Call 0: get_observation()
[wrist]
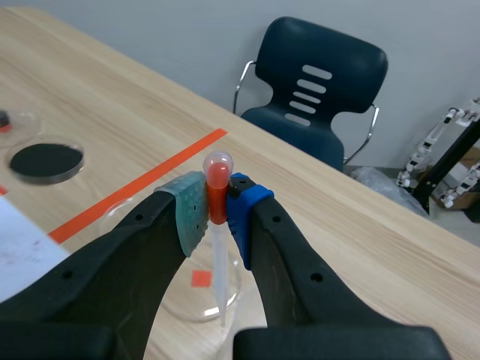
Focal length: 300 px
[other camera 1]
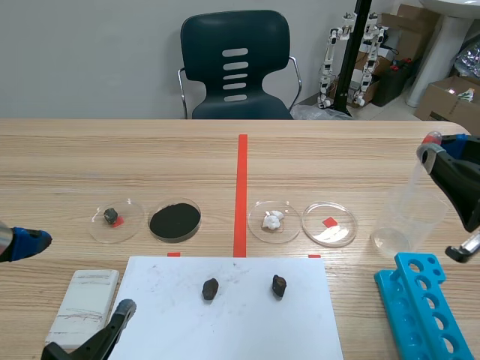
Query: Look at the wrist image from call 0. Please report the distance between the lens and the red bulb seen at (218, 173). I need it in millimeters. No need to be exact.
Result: Approximately 116mm
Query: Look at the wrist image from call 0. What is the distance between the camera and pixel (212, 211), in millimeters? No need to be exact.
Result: Approximately 125mm
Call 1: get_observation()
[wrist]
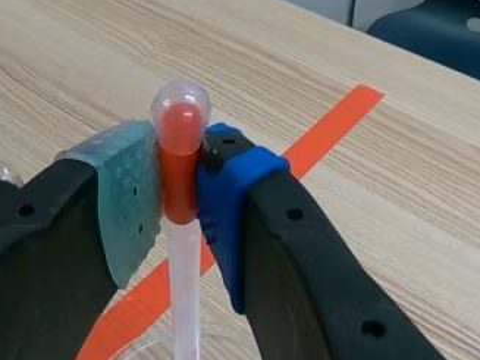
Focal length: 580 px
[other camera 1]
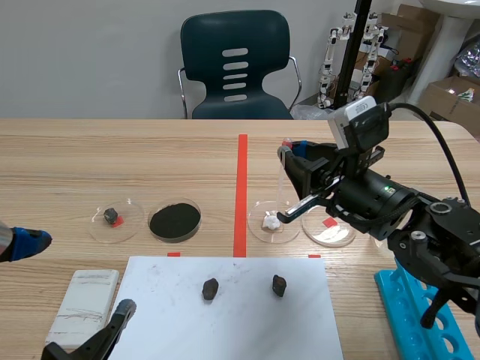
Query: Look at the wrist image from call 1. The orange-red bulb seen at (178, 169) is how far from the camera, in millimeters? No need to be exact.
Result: Approximately 119mm
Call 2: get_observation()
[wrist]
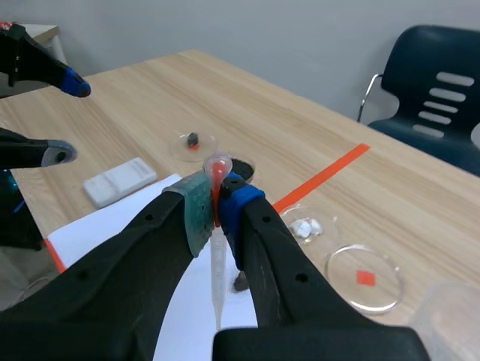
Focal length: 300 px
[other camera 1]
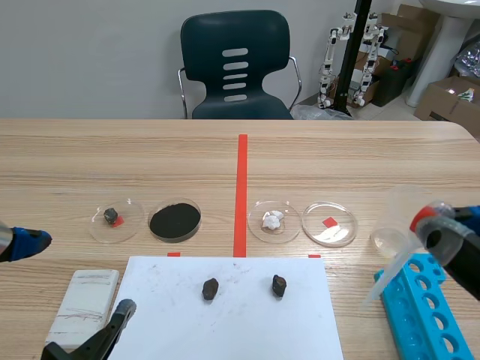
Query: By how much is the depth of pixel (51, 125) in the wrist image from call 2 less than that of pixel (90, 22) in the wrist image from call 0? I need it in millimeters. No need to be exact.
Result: 459mm
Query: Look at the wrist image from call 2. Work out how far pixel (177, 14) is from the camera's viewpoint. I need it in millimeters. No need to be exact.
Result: Approximately 1202mm
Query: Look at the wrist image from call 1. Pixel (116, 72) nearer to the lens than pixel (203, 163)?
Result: Nope
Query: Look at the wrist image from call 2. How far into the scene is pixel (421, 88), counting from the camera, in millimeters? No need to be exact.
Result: Approximately 1023mm
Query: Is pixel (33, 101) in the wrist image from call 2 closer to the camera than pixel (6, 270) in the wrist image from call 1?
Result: Nope
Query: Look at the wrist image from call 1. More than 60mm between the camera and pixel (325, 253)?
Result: Yep
